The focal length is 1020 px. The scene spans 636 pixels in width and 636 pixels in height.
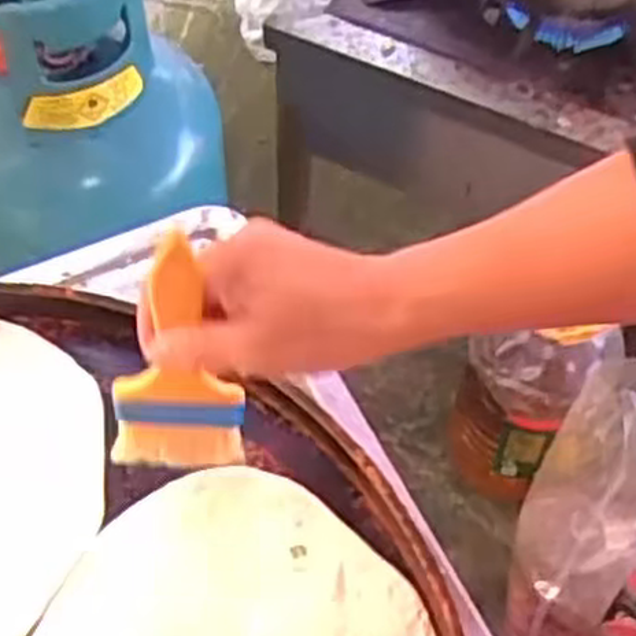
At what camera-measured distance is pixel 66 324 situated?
63.8 centimetres

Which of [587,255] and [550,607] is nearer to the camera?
[587,255]

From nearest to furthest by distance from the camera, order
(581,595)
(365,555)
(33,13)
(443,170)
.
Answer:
(365,555) → (33,13) → (581,595) → (443,170)

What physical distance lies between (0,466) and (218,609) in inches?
6.34

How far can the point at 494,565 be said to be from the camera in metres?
1.354

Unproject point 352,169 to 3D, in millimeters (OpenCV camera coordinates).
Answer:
(49, -214, 1522)

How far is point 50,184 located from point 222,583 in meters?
0.618

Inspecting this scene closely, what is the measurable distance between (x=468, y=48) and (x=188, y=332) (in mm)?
944

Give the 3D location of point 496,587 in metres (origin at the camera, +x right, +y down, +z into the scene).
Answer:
(0.239, 0.360, 1.352)

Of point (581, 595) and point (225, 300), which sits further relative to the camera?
point (581, 595)

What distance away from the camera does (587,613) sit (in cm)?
113.9

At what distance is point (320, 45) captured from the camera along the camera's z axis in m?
1.290

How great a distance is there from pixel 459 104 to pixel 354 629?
85.2 centimetres

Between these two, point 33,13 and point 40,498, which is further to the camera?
point 33,13

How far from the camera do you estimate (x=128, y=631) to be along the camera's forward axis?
525mm

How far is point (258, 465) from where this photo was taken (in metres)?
0.586

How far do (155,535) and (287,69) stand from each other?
898mm

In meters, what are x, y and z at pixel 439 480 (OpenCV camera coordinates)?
(0.165, 0.222, 1.387)

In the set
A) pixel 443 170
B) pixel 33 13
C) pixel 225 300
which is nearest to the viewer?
pixel 225 300

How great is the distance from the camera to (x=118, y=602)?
0.535m

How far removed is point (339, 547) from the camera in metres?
0.550

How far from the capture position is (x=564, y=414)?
1.183 m

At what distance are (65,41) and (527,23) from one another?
2.126 ft
